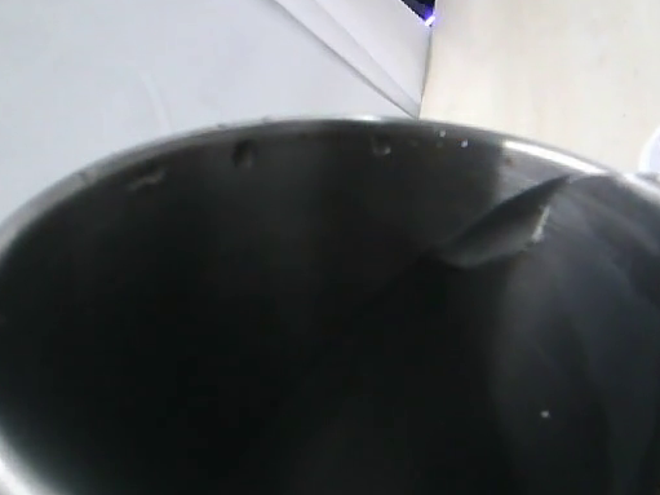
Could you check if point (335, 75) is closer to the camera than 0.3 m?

no

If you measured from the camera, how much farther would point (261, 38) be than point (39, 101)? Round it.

0.17 m

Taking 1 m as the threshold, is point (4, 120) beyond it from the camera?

no

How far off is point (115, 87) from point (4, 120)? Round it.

0.10 m

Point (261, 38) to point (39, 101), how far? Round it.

0.25 m

